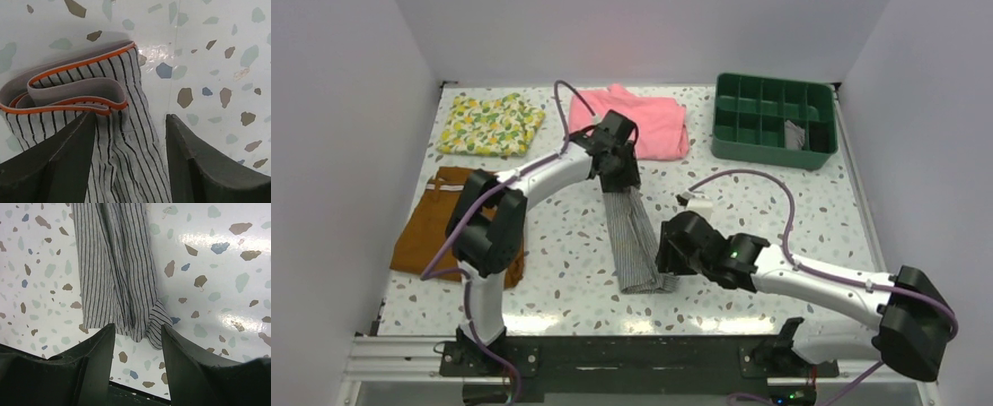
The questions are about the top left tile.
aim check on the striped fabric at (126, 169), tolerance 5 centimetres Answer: no
